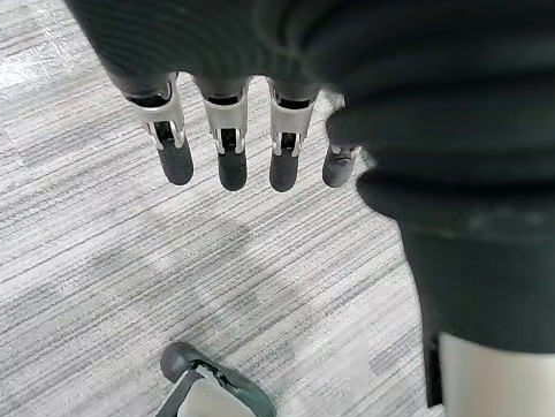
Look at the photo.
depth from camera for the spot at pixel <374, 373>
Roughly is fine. Approx. 0.53 metres
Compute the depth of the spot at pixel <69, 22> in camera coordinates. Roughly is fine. Approx. 0.59 metres
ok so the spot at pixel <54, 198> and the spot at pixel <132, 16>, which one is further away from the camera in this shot The spot at pixel <54, 198>
